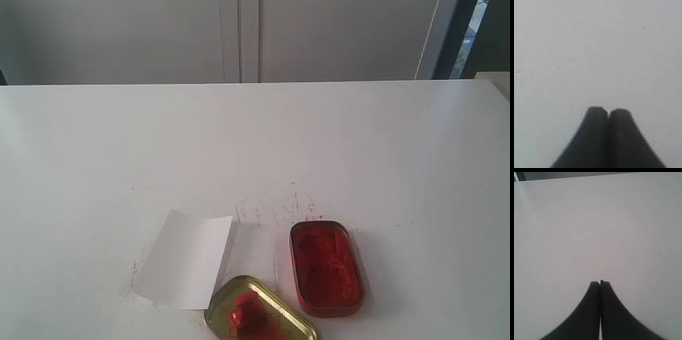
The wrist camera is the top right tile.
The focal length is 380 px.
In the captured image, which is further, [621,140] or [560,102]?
[560,102]

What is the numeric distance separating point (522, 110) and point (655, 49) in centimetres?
15.6

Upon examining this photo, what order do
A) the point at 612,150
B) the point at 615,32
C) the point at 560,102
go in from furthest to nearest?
the point at 615,32, the point at 560,102, the point at 612,150

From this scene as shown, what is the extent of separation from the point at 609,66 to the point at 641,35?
0.066m

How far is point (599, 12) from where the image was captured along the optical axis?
450 mm

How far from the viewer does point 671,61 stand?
0.389 meters

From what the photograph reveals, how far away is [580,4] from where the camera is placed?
0.463 metres

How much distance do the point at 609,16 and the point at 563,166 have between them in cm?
37.4

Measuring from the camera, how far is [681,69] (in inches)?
14.95

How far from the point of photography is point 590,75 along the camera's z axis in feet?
1.216

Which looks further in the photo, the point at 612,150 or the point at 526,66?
the point at 526,66

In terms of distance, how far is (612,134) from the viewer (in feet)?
0.316

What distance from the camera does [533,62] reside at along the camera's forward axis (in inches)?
15.03

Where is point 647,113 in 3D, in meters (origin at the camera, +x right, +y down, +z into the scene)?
(0.043, 0.026, 0.337)

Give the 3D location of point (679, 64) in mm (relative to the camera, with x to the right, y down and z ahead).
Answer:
(84, -20, 385)

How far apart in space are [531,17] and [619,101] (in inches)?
6.44

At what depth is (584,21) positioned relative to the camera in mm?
436

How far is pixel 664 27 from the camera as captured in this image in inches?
17.03

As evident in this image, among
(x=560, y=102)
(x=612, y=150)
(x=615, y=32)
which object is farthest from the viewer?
(x=615, y=32)

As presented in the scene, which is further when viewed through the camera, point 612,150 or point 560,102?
point 560,102

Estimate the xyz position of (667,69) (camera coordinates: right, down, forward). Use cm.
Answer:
(7.0, -1.4, 37.9)

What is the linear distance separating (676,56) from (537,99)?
152 millimetres

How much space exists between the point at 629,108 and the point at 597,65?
0.208ft
